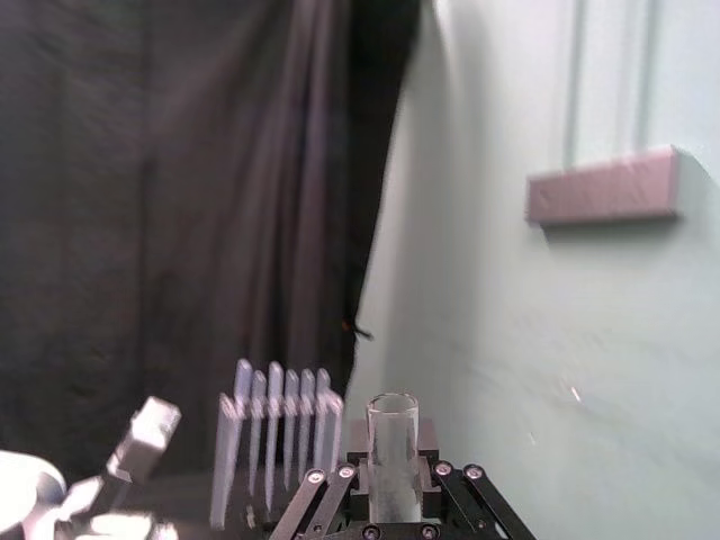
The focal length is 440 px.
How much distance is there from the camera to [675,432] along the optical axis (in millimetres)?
600

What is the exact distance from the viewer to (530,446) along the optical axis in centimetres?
82.7

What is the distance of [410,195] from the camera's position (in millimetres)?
1304

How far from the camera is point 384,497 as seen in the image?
14.6 cm

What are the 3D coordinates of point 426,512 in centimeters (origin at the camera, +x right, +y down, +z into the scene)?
(2.0, 7.7, 14.4)

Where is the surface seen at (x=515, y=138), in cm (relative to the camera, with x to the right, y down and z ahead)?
(31.7, -28.9, 92.3)

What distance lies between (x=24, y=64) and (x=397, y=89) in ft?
3.105

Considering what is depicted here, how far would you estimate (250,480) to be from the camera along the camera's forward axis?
2.389ft

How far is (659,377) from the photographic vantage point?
2.046 ft

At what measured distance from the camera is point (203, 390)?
119.5 centimetres

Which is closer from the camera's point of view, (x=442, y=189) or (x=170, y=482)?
(x=170, y=482)

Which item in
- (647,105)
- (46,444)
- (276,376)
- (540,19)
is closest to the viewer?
(276,376)

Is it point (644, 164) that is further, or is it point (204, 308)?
point (204, 308)

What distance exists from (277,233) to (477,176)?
19.36 inches

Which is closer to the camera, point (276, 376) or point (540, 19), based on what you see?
point (276, 376)

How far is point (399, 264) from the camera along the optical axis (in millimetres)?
1331

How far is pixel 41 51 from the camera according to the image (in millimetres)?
1060

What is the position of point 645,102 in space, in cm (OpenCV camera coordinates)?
(43.0, -26.7, 67.2)

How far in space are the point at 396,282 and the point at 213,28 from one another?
856 millimetres

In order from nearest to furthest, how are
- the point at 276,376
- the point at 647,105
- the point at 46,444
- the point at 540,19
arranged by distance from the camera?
the point at 276,376 < the point at 647,105 < the point at 540,19 < the point at 46,444

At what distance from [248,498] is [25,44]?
1160 millimetres

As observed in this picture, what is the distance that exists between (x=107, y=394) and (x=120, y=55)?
86.4 cm

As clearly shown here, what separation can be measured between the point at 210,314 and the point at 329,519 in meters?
1.127
